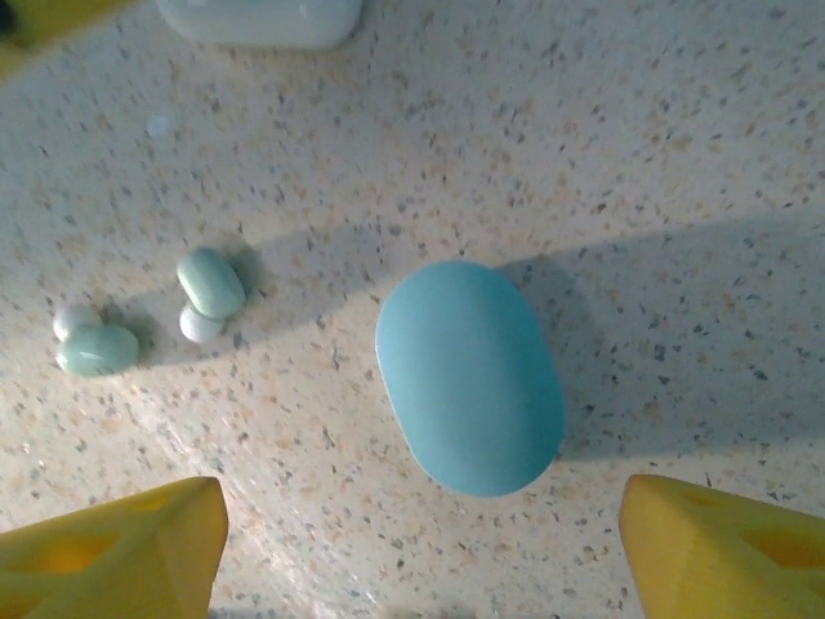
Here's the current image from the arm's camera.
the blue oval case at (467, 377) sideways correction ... Right 0.4 in
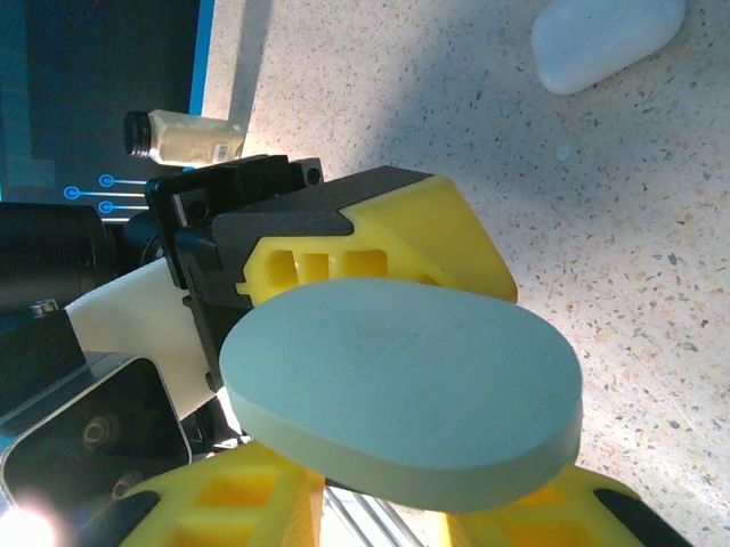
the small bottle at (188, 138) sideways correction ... Left 7.0 in
